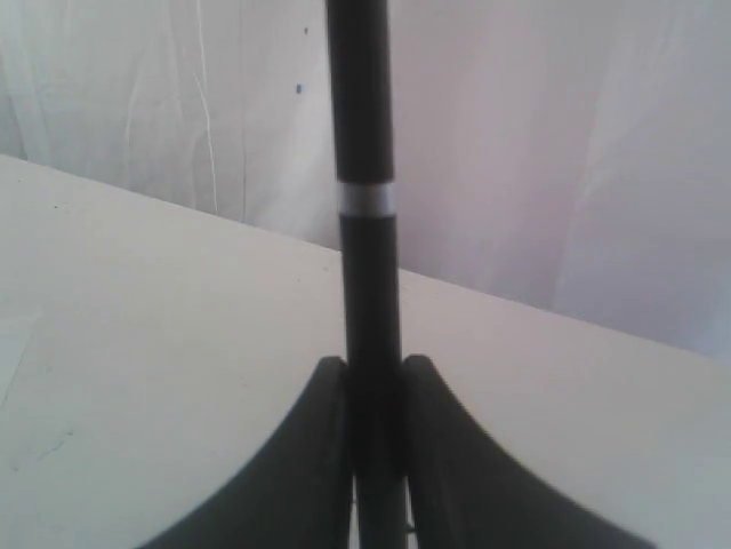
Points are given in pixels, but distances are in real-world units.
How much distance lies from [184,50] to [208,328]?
15.62 inches

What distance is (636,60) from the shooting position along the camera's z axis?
1.617ft

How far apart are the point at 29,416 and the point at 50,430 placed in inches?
0.85

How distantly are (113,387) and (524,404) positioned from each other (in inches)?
11.85

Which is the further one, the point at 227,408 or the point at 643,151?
the point at 643,151

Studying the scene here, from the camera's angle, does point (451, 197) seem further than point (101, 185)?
No

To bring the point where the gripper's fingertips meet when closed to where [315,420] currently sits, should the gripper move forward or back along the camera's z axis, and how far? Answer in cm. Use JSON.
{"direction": "back", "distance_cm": 2.9}

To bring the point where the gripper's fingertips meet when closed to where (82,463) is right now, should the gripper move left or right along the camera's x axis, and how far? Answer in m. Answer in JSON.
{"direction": "left", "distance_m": 0.174}

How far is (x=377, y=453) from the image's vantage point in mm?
105

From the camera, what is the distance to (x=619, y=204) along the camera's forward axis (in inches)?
21.62

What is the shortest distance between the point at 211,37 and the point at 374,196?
658 mm

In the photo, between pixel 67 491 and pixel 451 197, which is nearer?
pixel 67 491

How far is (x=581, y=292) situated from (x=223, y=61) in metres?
0.493

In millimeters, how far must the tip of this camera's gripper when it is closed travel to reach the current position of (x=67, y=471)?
303

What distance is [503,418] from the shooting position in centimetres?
40.9

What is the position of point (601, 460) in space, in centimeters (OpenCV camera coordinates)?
(15.9, 14.1, 38.2)

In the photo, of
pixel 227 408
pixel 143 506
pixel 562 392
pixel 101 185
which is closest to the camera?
pixel 143 506

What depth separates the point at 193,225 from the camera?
637mm

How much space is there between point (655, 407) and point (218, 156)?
22.62 inches

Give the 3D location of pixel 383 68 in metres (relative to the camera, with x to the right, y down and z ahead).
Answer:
(0.003, -0.029, 0.089)

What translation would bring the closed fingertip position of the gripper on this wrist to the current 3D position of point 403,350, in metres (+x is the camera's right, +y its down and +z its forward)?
(0.031, 0.050, 0.348)

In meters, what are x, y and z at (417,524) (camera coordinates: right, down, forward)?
(0.009, 0.048, 0.099)

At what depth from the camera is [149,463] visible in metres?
0.352

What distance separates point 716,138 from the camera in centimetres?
49.1

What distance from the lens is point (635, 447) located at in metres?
0.393

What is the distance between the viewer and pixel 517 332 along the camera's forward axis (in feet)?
1.649

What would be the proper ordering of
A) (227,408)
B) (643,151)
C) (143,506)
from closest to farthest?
(143,506) < (227,408) < (643,151)
